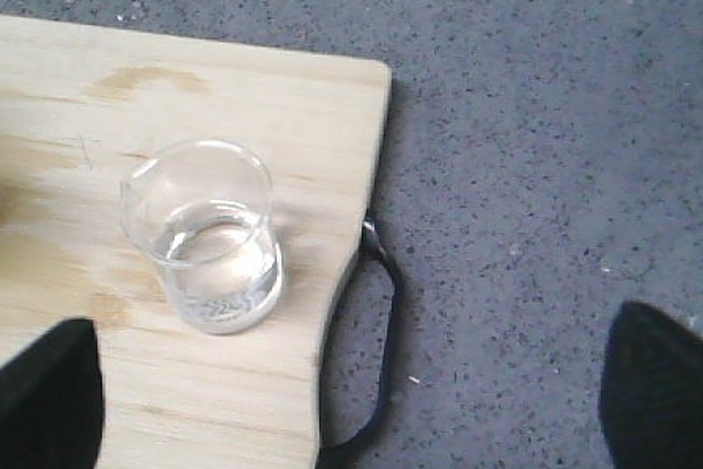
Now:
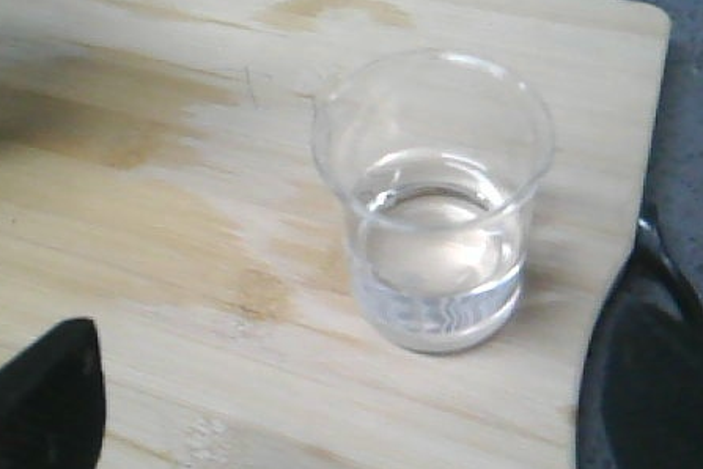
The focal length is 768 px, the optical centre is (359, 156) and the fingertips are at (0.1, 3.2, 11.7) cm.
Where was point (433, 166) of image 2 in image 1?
[209, 209]
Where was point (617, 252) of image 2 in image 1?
[347, 249]
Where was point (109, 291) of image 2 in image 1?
out of view
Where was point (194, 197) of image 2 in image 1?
[48, 244]
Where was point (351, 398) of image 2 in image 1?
[172, 372]
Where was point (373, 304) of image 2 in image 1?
[181, 308]
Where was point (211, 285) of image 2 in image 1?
[68, 308]
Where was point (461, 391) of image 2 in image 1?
[245, 355]
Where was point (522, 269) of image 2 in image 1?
[281, 270]
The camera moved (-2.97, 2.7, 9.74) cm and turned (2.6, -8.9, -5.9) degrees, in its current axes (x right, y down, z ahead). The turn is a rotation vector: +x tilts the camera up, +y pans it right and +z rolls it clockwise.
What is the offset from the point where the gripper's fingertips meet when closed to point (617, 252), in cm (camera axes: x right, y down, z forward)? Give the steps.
In image 1: (347, 249)
Lens distortion: small
Corrected for the turn = (347, 249) rotated by (-2.6, 8.9, 5.9) degrees = (456, 290)
Shift in x = 456 − 617 = -161 px
Pixels from centre = 456 − 359 = 97 px
Depth = (focal length × move right − pixels from centre × move ahead) / shift = (768 × (-2.97) − 97 × 9.74) / (-161) = (-2280.96 − 944.78) / (-161) = -3225.74 / (-161) = 20.0 cm
Right of the camera = (x − centre x) × depth / focal length = (617 − 359) × 20.0 / 768 = 6.7 cm
Down from the camera = (y − centre y) × depth / focal length = (252 − 156) × 20.0 / 768 = 2.5 cm
Offset = (right, down, depth) − fingertips = (6.7, 2.5, 20.0) − (0.1, 3.2, 11.7) = (6.6, -0.7, 8.3) cm
Between the fingers? no
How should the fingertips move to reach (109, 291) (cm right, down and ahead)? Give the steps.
In image 1: out of view, so can't triangulate
Estimated depth ≈ 20.7 cm
Right of the camera = (x − centre x) × depth / focal length = (109 − 359) × 20.7 / 768 = -6.7 cm
Down from the camera = (y − centre y) × depth / focal length = (291 − 156) × 20.7 / 768 = 3.6 cm
Offset = (right, down, depth) − fingertips = (-6.7, 3.6, 20.7) − (0.1, 3.2, 11.7) = (-6.8, 0.4, 9.0) cm
Between the fingers? no
